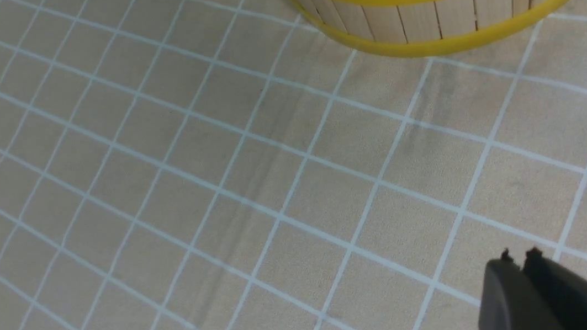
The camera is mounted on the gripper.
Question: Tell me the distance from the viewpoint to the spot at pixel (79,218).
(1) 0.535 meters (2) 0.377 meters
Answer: 2

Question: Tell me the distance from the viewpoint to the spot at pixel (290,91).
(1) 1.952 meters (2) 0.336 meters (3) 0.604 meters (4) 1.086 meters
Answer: 2

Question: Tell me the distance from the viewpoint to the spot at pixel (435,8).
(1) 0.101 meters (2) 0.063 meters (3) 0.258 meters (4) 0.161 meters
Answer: 3

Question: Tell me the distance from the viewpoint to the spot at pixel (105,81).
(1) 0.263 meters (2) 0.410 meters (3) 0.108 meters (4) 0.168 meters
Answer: 2

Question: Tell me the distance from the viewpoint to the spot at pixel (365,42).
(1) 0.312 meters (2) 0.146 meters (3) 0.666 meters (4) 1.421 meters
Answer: 1

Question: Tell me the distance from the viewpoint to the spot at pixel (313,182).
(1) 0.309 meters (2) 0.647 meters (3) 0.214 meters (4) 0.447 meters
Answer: 1

